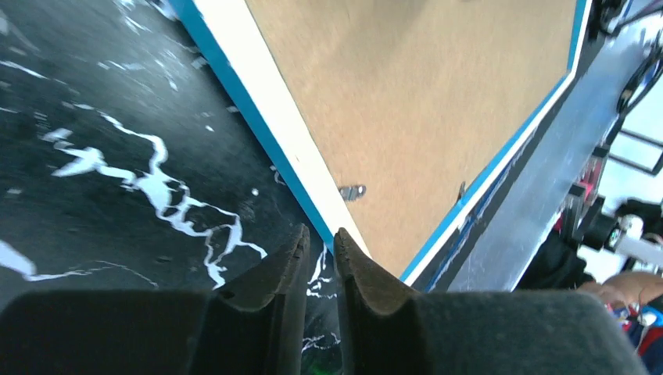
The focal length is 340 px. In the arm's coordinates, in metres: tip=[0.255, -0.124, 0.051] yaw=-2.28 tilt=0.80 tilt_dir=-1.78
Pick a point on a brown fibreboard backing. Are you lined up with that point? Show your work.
Brown fibreboard backing: at (420, 77)
Where the gripper would land if lowered straight down: (275, 200)
Error right in the image ≈ 0.092 m
Error up in the image ≈ 0.050 m
Image right, in the arm's axes = (cos(yaw), sin(yaw)) = (cos(-2.28), sin(-2.28)) = (-0.651, -0.759)
Image up, in the arm's axes = (-sin(yaw), cos(yaw)) = (0.759, -0.651)
Move = error right * image right + error up * image up = 0.092 * (-0.651, -0.759) + 0.050 * (0.759, -0.651) = (-0.022, -0.102) m
New position = tip + move = (0.255, -0.124) + (-0.022, -0.102) = (0.233, -0.226) m
Length of the move = sqrt((-0.022)^2 + (-0.102)^2) = 0.104 m
Lined up (within 0.02 m)? 0.104 >= 0.02, so no
